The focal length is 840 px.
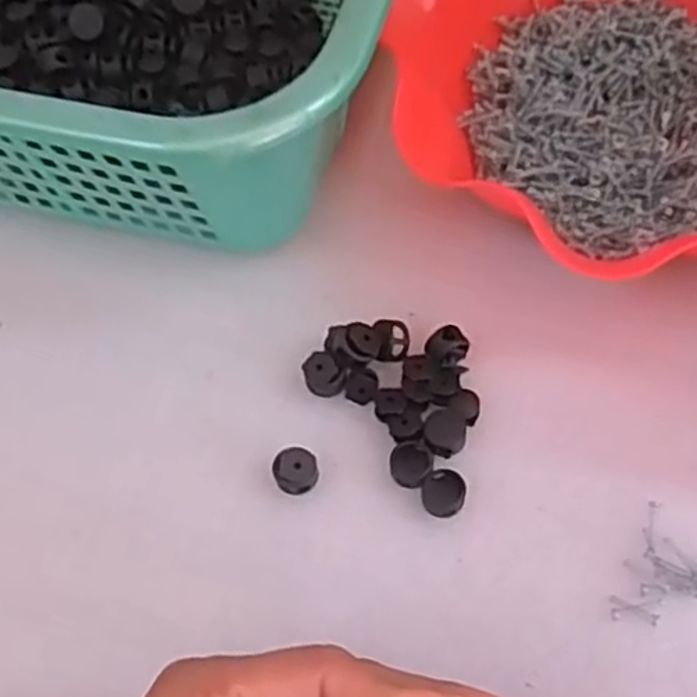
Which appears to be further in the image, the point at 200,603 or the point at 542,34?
the point at 542,34

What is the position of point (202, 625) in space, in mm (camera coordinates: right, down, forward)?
(-55, 105, 312)

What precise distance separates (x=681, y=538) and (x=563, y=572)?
47 millimetres

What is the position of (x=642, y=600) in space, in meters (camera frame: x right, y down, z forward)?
(0.108, 0.093, 0.294)

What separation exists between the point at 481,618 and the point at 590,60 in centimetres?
26.2

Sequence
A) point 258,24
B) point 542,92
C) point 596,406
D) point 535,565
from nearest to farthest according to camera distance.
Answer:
point 535,565 < point 596,406 < point 542,92 < point 258,24

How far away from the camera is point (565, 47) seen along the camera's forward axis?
15.98 inches

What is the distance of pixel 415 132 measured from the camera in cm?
34.3

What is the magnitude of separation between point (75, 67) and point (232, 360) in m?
0.16

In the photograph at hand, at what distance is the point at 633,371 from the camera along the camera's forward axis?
350 millimetres

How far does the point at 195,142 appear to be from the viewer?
28.6 centimetres

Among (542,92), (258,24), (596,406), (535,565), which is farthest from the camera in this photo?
(258,24)

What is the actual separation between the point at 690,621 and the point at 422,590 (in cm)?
9.9

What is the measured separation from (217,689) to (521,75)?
0.994 ft

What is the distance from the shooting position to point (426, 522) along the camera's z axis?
320mm

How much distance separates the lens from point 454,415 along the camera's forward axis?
0.33 m

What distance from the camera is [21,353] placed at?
37.7 cm

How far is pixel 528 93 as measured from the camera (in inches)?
15.50

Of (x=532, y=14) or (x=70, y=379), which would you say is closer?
(x=70, y=379)

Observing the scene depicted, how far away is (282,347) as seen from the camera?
0.37 meters

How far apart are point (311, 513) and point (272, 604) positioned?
38mm

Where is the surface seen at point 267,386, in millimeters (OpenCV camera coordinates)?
(-33, 17, 356)

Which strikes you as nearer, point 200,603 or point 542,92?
point 200,603
